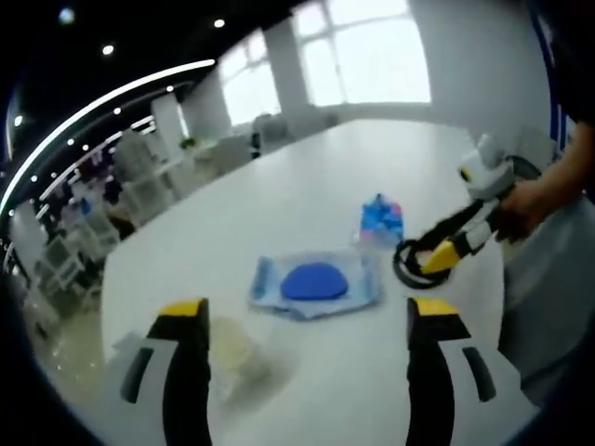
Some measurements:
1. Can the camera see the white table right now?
yes
